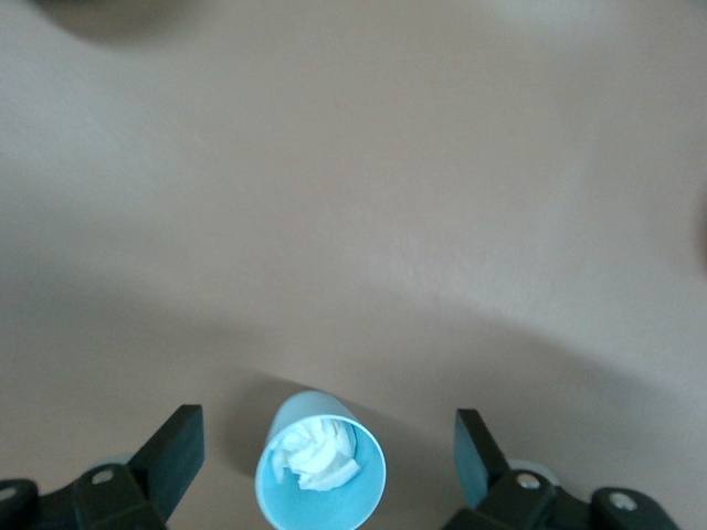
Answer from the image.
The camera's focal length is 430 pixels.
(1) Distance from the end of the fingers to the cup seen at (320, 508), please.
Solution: 182 mm
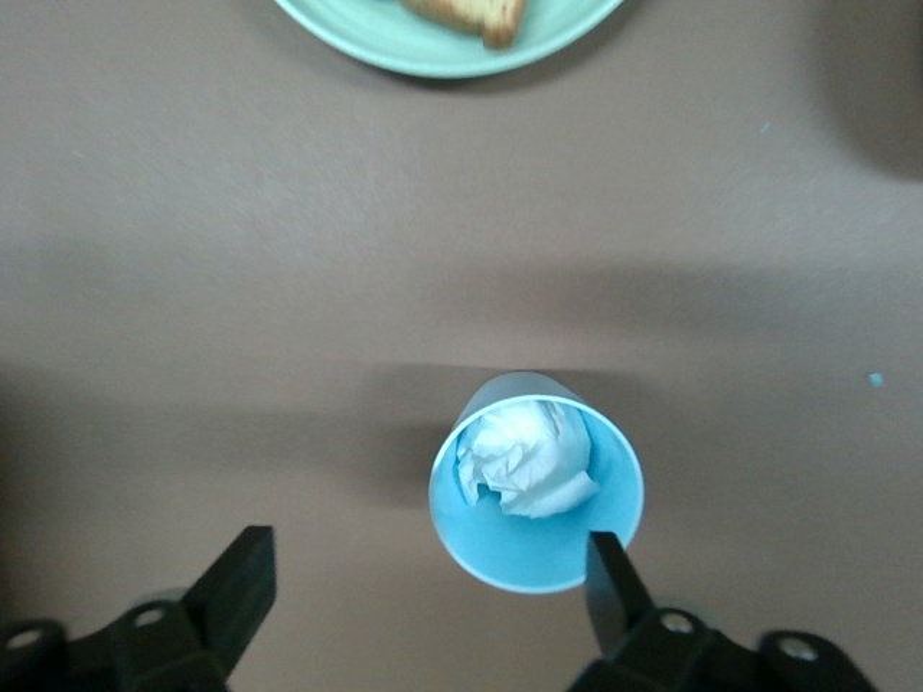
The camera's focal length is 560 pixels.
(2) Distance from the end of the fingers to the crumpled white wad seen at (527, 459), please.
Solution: 89 mm
